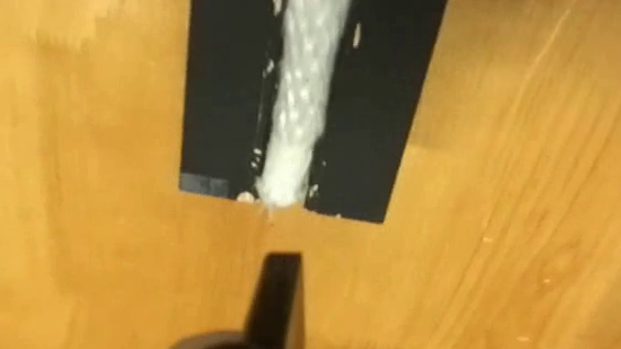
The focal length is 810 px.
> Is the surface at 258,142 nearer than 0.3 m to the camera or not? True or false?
True
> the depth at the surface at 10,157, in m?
It's roughly 0.34 m from the lens.
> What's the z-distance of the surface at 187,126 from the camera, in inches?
10 in, roughly.
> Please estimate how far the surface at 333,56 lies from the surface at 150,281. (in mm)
Estimated: 188 mm.
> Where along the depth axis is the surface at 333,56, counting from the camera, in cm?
Around 23 cm.
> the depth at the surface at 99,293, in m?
Approximately 0.39 m.
